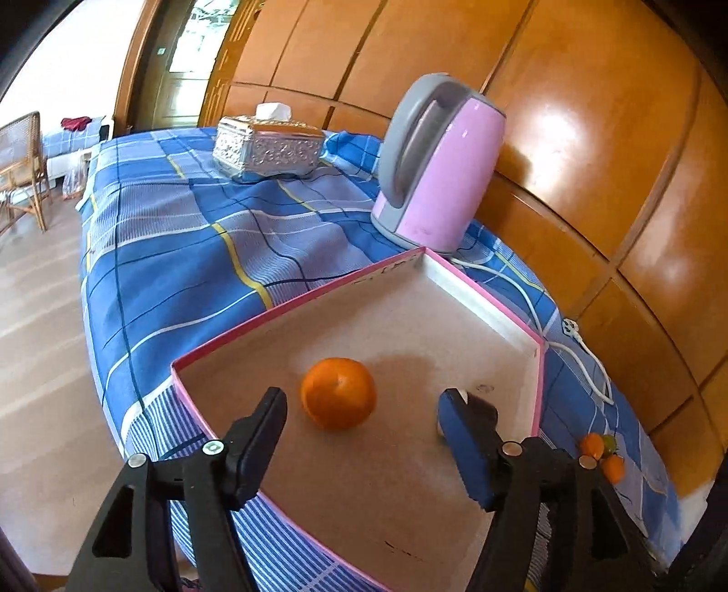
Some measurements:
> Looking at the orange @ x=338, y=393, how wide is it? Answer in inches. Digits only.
1.6
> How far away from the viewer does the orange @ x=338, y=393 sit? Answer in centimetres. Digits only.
13.8
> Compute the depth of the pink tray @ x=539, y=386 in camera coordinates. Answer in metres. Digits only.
0.213
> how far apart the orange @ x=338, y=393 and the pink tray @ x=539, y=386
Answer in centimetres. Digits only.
19.2
